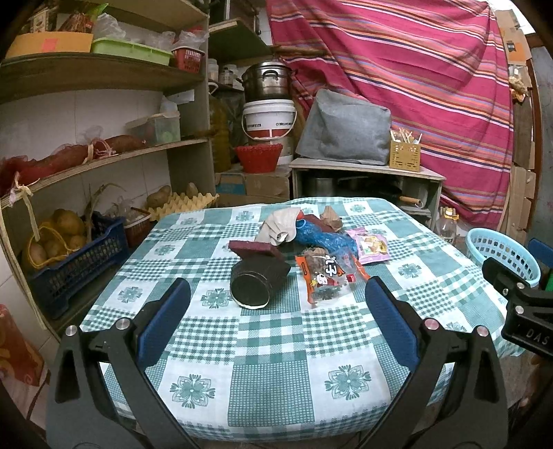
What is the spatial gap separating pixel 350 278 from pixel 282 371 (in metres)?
0.164

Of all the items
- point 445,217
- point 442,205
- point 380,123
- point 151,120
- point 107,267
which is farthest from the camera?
point 442,205

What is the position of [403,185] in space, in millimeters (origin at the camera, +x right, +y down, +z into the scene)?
(692, -187, 1003)

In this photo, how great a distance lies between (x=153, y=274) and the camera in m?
0.342

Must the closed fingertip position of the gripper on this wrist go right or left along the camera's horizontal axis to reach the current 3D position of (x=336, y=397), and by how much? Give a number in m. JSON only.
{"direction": "right", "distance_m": 0.058}

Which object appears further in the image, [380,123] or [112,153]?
[380,123]

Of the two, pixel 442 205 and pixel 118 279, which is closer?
pixel 118 279

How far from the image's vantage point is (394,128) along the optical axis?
1047 millimetres

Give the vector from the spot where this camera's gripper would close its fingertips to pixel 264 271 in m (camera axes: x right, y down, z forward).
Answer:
(-0.016, 0.032, 0.144)

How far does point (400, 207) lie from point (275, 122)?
0.787 meters

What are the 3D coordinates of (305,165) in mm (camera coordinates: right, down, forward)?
(130, -251, 952)

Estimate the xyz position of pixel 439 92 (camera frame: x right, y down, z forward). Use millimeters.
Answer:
(1040, -815, 876)

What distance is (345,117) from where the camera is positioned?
90.5 cm

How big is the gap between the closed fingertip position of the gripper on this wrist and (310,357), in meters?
0.139

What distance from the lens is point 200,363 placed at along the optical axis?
187mm

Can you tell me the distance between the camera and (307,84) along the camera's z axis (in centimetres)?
114.7

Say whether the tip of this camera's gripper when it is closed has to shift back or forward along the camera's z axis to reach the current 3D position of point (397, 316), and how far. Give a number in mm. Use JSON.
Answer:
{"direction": "back", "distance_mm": 58}

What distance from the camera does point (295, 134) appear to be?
1168 millimetres

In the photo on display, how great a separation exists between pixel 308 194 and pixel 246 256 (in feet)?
2.674

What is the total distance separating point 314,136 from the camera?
1078 mm

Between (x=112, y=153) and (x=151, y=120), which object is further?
(x=151, y=120)

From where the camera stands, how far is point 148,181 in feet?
2.768

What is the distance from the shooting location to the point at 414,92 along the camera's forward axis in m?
0.927

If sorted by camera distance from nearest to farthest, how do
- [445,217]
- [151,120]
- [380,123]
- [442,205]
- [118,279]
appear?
[118,279]
[151,120]
[380,123]
[445,217]
[442,205]

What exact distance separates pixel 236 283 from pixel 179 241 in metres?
0.262

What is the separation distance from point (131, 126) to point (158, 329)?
2.786 feet

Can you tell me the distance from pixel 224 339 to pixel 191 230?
344mm
